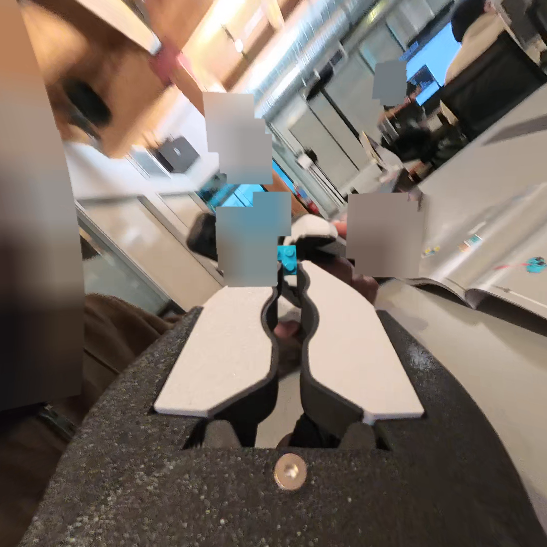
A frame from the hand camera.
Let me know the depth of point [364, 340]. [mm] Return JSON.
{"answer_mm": 81}

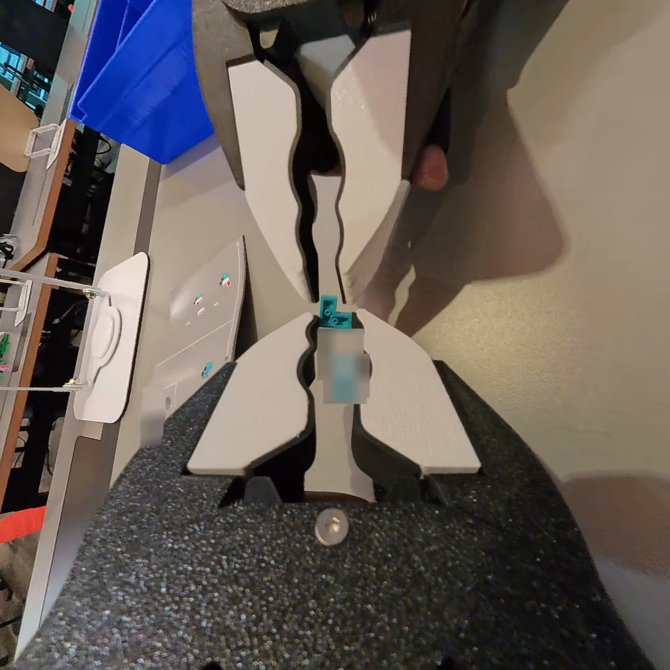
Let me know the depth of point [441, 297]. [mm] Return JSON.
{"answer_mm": 161}

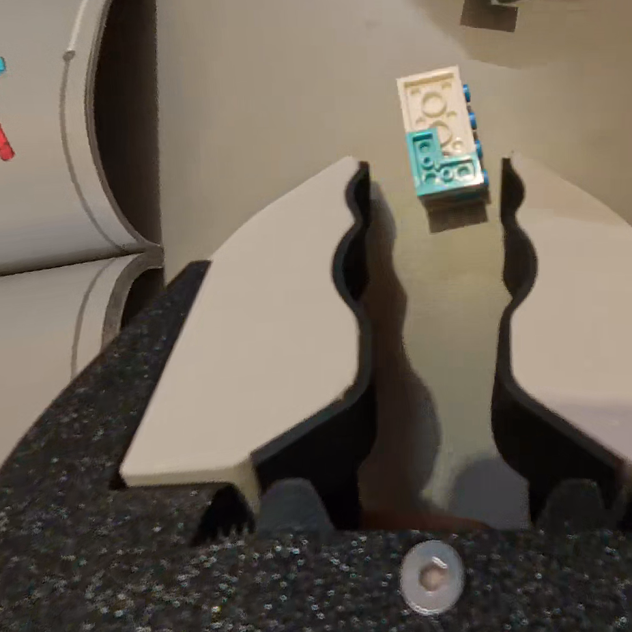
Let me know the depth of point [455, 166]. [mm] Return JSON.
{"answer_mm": 123}

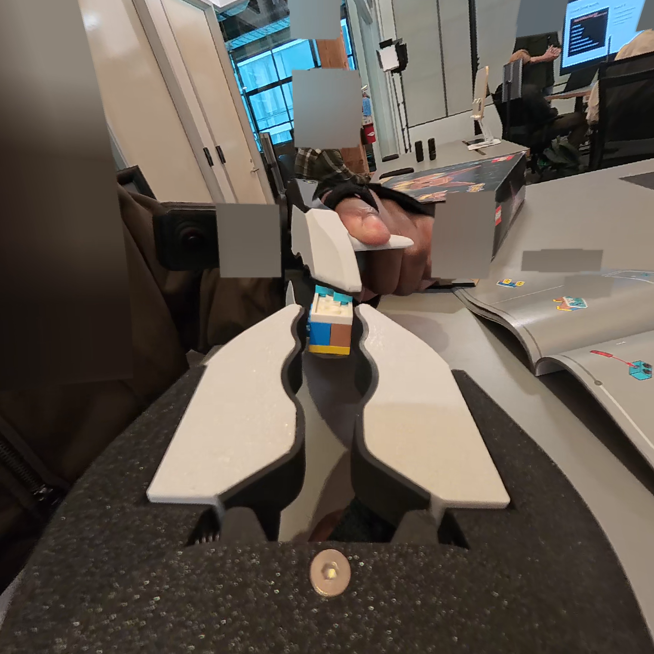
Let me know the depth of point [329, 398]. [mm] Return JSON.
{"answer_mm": 277}

